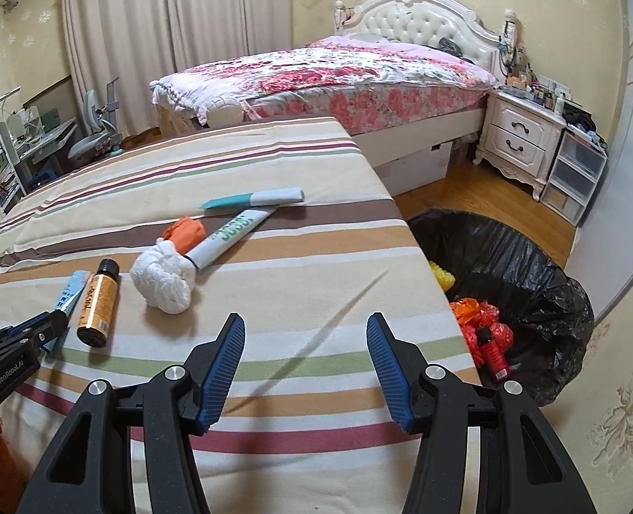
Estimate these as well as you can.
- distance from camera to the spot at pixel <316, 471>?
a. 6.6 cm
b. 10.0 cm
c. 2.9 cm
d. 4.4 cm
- b
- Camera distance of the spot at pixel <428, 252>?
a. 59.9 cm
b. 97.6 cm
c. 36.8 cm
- c
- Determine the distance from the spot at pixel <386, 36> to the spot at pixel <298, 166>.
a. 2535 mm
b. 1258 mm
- a
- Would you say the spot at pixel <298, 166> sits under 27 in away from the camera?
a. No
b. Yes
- b
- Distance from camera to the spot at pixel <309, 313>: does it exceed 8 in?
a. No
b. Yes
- a
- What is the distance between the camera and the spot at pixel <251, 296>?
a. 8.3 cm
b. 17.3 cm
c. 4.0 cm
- b
